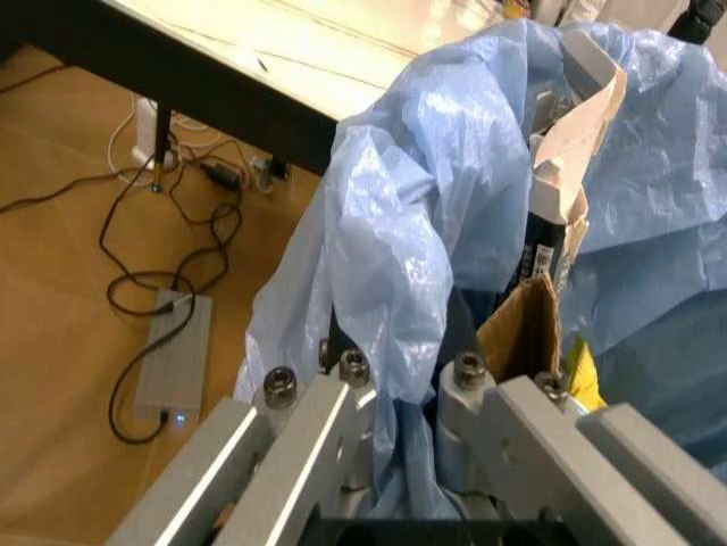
Question: Work out how far the surface at (557, 242) is from the camera's viewpoint.
A) 49.4cm
B) 15.5cm
C) 27.7cm
Answer: B)

Question: the depth at the surface at (51, 190)?
A) 25.7cm
B) 198.7cm
C) 50.8cm
D) 100.5cm
Answer: D)

Question: 10cm — is the surface at (116, 69) closer than that to the camera?
A) No
B) Yes
Answer: A)

Question: How long would a straight line from the surface at (119, 245) to the surface at (202, 246) be?
A) 21.5cm
B) 43.6cm
C) 30.6cm
Answer: A)

Question: Tell me the distance between the surface at (51, 190) and the surface at (557, 242).
A) 60.3cm
B) 127.4cm
C) 28.6cm
Answer: B)

